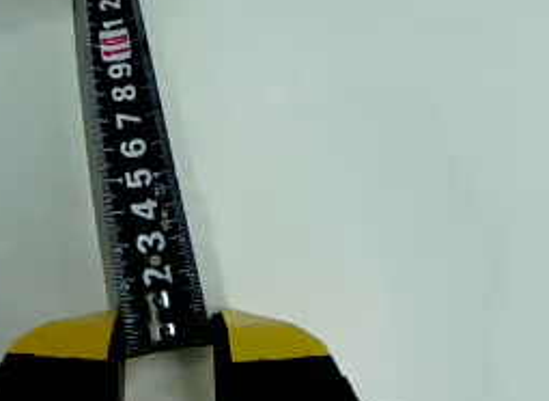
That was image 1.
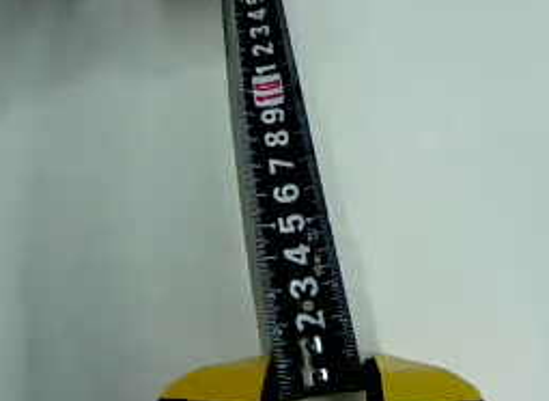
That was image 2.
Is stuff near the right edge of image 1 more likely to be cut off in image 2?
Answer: yes
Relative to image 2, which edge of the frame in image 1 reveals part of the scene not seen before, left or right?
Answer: right
